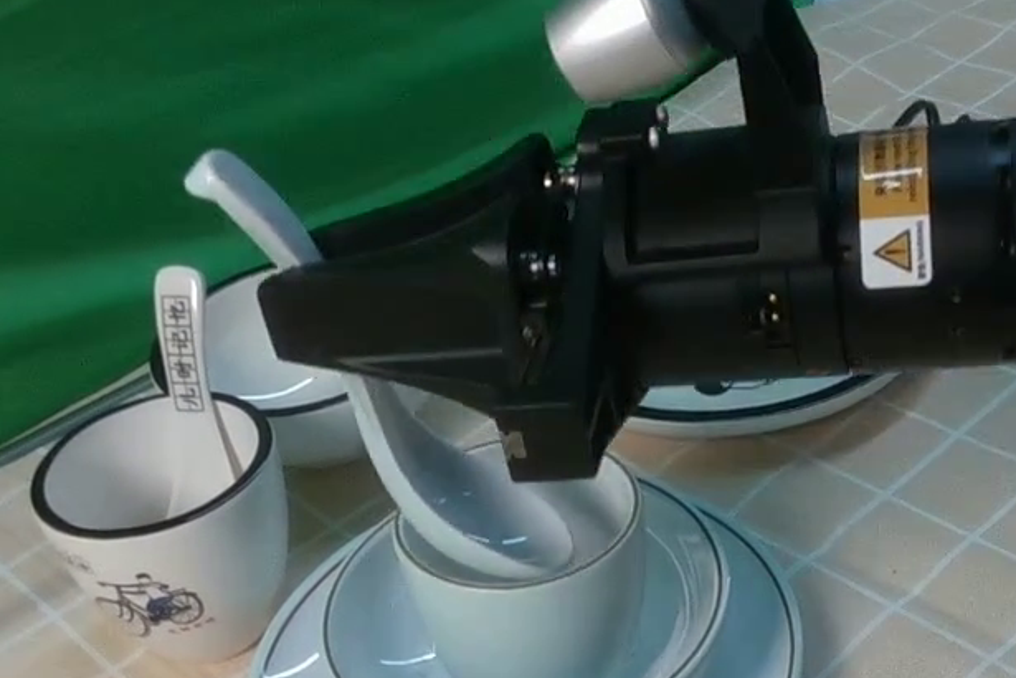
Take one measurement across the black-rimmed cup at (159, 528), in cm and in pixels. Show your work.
True size ≈ 8.8 cm
Endpoints: (159, 396), (159, 652)
Size in the image = 652 - 396 = 256 px
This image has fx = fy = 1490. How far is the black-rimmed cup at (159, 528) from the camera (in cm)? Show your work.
Distance from the camera = focal length × true size / size in the image = 1490 × 8.8 / 256 = 51.2 cm
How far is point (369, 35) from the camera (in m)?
0.705
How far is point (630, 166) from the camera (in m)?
0.352
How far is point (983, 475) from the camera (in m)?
0.570
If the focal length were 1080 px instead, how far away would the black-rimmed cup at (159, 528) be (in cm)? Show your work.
Distance from the camera = focal length × true size / size in the image = 1080 × 8.8 / 256 = 37.1 cm
